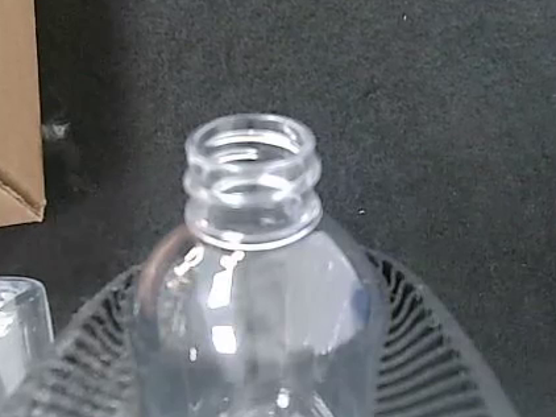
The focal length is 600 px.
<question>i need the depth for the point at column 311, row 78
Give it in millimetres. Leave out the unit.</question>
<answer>223</answer>
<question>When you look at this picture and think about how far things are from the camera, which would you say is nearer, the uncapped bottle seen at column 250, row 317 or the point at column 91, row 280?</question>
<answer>uncapped bottle seen at column 250, row 317</answer>
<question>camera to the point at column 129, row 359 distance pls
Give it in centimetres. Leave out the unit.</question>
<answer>10.4</answer>
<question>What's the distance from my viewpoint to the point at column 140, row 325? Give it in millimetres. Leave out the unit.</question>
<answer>111</answer>
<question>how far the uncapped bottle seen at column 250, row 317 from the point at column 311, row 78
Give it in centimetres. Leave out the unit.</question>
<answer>13.4</answer>
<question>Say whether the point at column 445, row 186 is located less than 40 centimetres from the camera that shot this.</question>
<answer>yep</answer>
